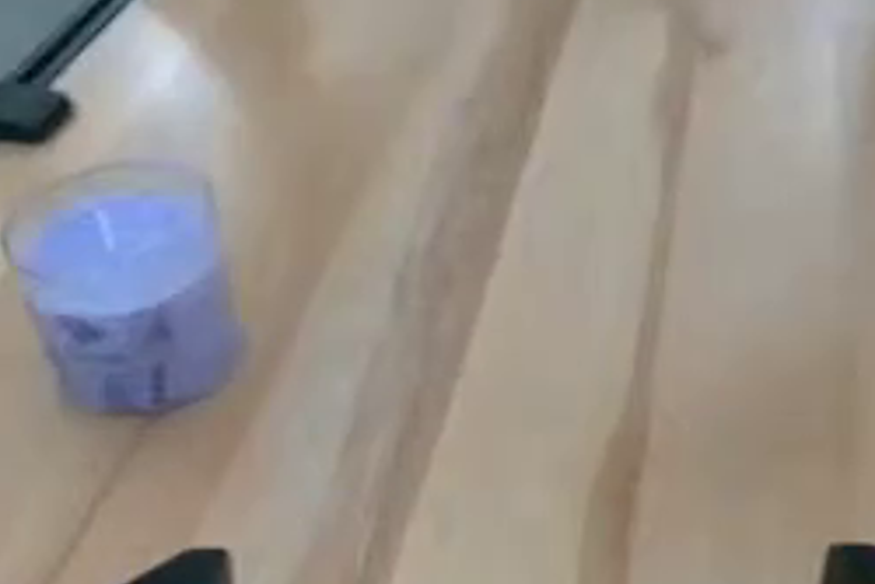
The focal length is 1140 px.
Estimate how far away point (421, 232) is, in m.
0.33
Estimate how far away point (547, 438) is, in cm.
26.2
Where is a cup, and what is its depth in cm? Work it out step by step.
Location: (117, 236)
Edge pixels: (35, 321), (224, 258)
Size in pixels = sqrt((224 - 35)^2 + (321 - 258)^2) = 199 px
Actual size ≈ 4.6 cm
Depth = focal length * actual size / size in pixels = 1140 * 4.6 / 199 = 26.4 cm
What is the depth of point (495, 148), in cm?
36.0
